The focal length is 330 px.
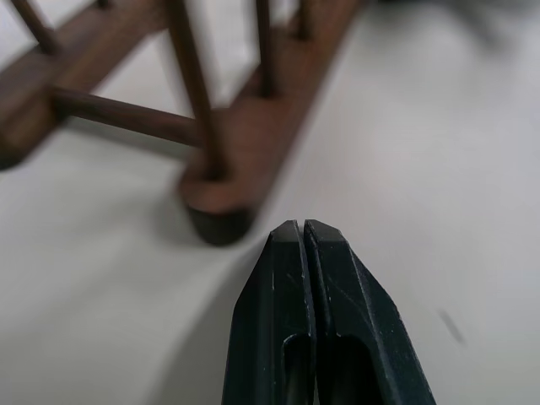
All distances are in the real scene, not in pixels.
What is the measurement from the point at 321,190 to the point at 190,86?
0.06m

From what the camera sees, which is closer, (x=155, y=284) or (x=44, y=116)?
(x=155, y=284)

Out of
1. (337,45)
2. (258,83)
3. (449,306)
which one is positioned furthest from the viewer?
(337,45)

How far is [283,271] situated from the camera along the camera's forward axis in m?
0.07

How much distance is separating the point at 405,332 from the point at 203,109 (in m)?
0.06

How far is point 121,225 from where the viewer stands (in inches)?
4.10

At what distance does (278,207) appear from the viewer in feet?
0.36

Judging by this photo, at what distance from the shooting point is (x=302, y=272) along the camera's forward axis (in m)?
0.07

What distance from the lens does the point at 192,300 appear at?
9.2 cm

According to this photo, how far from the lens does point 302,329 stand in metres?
0.06

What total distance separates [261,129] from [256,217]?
0.03 meters

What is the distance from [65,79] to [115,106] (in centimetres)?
3.3

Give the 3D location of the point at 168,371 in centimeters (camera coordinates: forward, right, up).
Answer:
(8.2, -2.5, -4.1)

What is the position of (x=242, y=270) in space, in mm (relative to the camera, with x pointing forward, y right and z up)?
(96, -8, -19)

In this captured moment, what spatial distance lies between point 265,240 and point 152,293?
35 millimetres

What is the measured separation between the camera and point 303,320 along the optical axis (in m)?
0.06

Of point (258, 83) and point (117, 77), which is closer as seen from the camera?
point (258, 83)

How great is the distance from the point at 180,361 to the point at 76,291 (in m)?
0.04

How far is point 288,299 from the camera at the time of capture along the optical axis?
0.07m

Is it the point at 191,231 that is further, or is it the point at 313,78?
the point at 313,78

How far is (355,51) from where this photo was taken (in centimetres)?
15.7

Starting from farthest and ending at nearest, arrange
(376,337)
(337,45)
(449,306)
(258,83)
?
(337,45)
(258,83)
(449,306)
(376,337)

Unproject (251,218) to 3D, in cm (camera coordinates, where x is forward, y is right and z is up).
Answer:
(9.7, -0.6, -0.4)
